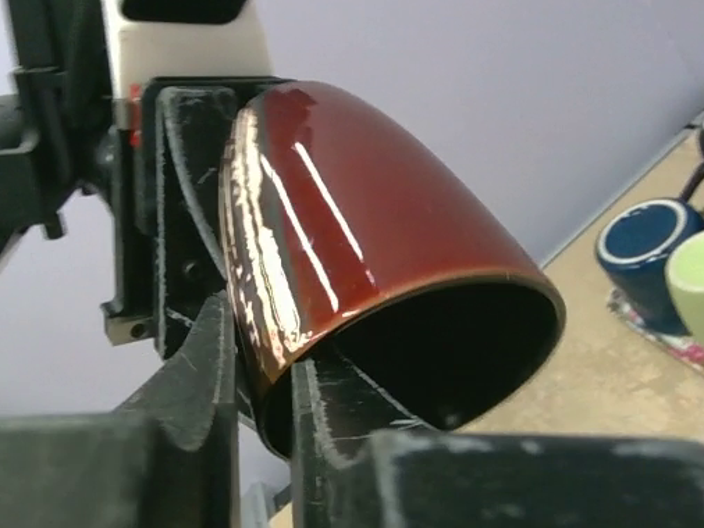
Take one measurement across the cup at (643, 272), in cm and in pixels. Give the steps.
Physical size: about 9.6 cm
Edges: (636, 312), (658, 199)
Size in pixels = sqrt((658 - 636)^2 + (312 - 199)^2) = 115 px
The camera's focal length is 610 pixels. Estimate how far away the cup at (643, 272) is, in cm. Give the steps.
Depth = focal length * physical size / size in pixels = 610 * 9.6 / 115 = 50.9 cm
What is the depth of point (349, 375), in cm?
9.5
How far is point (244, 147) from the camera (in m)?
0.140
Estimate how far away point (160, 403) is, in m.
0.084
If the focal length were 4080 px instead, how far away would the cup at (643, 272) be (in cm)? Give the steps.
Depth = focal length * physical size / size in pixels = 4080 * 9.6 / 115 = 340.6 cm
